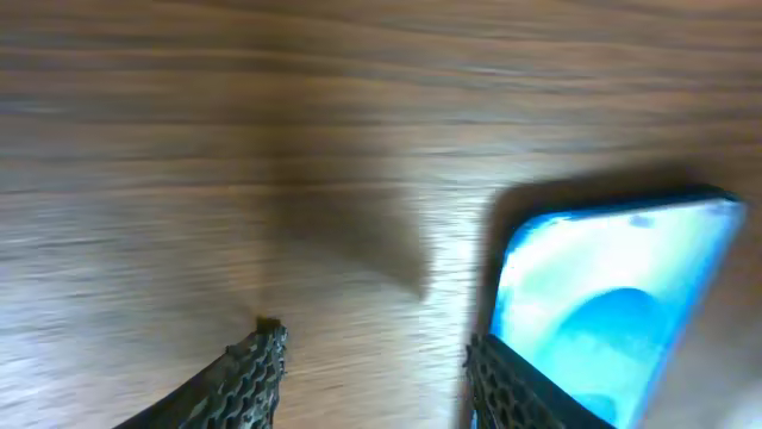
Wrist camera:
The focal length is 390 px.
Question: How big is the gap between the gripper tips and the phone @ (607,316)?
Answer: Approximately 7.3 centimetres

